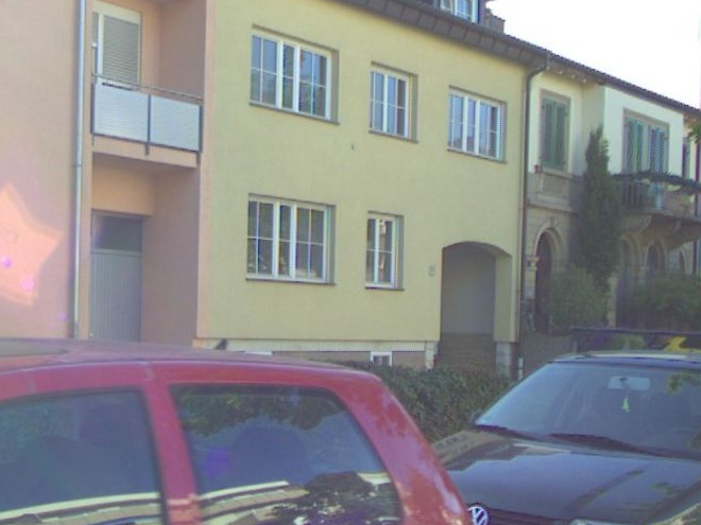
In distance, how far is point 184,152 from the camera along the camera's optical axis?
1811cm

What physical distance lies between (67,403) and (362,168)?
65.3ft

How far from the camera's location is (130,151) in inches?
673

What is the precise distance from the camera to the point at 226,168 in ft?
61.9

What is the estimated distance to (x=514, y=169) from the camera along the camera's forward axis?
88.5 ft

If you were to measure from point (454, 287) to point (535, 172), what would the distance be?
3.35 m

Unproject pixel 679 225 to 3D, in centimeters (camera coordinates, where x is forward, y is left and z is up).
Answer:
(3113, -845, 88)

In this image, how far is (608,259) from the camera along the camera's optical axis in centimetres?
2892

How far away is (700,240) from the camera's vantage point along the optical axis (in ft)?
119

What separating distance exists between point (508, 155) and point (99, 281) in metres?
11.9

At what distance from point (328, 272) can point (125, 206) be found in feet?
15.5

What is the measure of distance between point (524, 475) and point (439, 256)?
19.4 m

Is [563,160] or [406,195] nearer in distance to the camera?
[406,195]

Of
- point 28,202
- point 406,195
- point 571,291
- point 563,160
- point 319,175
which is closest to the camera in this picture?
point 28,202

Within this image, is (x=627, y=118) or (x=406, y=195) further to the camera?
(x=627, y=118)

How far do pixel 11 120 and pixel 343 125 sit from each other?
8029mm

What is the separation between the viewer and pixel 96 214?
20182 millimetres

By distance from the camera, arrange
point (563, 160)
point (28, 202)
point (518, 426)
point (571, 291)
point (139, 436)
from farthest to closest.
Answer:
point (563, 160) > point (571, 291) > point (28, 202) > point (518, 426) > point (139, 436)

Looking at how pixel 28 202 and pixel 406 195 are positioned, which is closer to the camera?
pixel 28 202

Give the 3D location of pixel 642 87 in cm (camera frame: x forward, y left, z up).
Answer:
(3118, -744, 441)

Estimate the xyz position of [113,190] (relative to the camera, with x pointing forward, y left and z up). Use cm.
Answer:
(1823, 411, 125)

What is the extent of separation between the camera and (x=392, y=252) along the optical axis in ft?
77.2

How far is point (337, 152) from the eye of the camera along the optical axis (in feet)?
70.2
